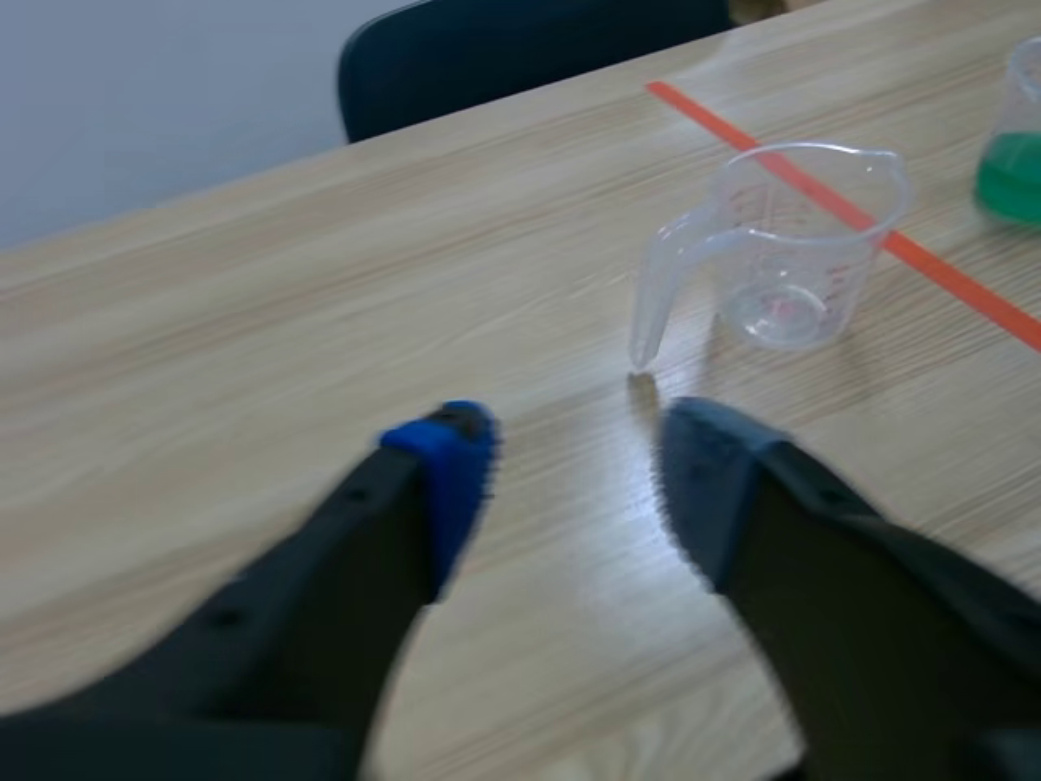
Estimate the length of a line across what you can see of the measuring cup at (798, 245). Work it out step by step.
True size: about 11.1 cm
Edges: (645, 264), (886, 235)
Apparent size = sqrt((886 - 645)^2 + (264 - 235)^2) = 243 px
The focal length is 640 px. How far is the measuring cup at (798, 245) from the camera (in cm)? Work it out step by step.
Distance = focal length * true size / apparent size = 640 * 11.1 / 243 = 29.2 cm
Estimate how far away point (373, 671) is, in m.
0.101
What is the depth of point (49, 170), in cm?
60.8
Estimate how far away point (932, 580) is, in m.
0.076
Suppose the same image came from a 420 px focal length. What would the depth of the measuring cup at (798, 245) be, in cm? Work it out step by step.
Distance = focal length * true size / apparent size = 420 * 11.1 / 243 = 19.2 cm
